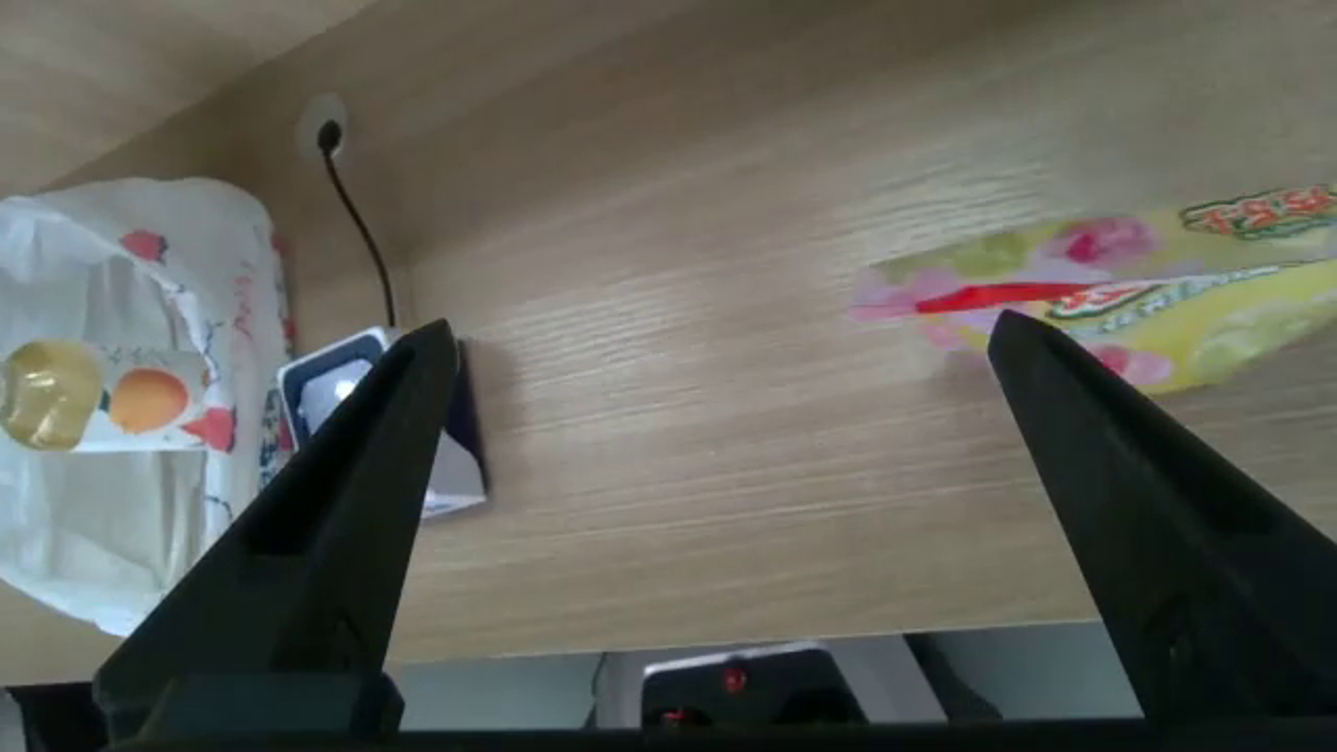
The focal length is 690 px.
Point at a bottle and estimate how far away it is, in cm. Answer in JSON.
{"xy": [95, 397], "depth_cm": 40.1}
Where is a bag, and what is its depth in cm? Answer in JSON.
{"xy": [1237, 291], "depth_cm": 20.5}
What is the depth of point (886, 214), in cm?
35.6
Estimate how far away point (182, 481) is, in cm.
53.7
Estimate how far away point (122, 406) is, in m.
0.41
